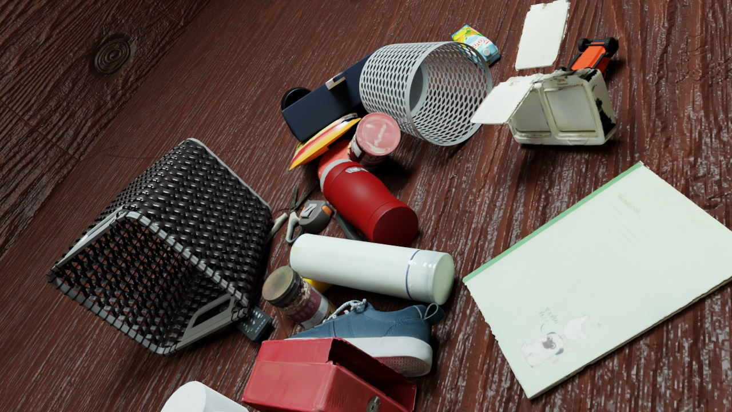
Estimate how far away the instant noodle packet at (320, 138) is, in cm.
105.3
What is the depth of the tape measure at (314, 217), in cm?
93.6
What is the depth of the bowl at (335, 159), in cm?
98.4
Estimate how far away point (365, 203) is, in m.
0.789
